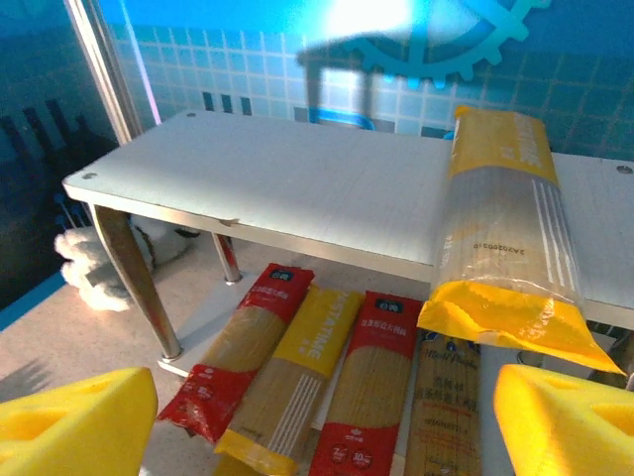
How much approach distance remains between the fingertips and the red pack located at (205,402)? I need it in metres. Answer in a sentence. The approach-axis offset between the TCP and the red pack located at (205,402) is 0.251 metres.
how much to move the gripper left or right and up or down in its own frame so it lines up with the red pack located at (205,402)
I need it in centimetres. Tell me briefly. Move 13.4 centimetres left and 29.2 centimetres down.
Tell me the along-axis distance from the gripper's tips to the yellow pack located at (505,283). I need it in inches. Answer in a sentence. The forward offset of the yellow pack located at (505,283) from the gripper's fingertips along the tool axis is 4.0 inches.
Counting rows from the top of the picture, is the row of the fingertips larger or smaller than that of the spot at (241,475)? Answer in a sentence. The row number is smaller for the fingertips.
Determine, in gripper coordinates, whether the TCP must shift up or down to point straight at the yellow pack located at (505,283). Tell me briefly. You'd move down.
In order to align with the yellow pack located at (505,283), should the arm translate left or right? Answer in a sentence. Relative to the gripper, the yellow pack located at (505,283) is on the right.
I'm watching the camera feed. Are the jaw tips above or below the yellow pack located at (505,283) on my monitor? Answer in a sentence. In the photo, the jaw tips are below the yellow pack located at (505,283).
